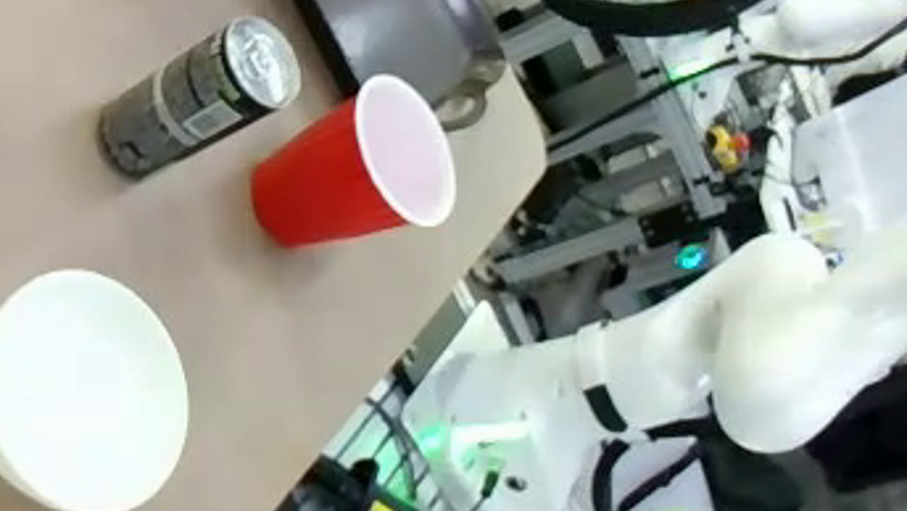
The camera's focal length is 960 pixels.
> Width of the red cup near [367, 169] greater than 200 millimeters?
no
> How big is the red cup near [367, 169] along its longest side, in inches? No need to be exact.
around 5 inches
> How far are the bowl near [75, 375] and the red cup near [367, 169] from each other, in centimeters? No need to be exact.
around 21 centimeters
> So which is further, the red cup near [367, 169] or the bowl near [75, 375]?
the red cup
